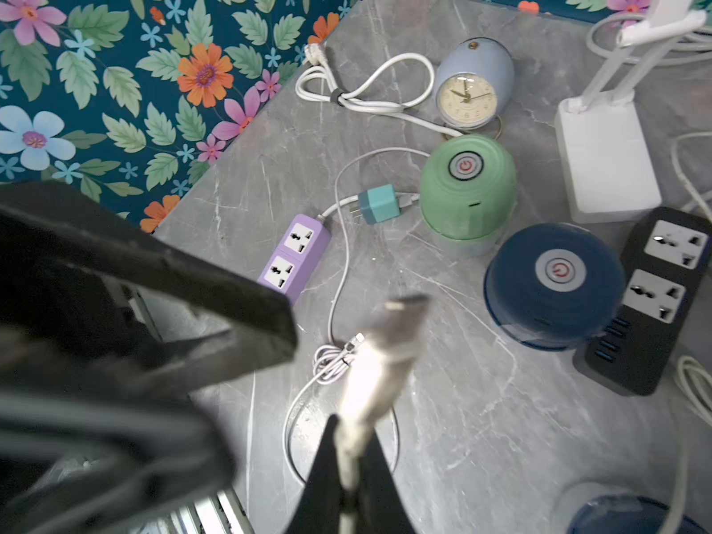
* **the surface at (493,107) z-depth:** 335 mm.
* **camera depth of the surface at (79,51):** 392 mm.
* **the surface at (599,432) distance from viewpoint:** 272 mm.
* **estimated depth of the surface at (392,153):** 432 mm.
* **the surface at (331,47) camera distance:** 557 mm.
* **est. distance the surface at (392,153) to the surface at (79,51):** 461 mm.
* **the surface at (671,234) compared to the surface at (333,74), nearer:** The surface at (671,234).
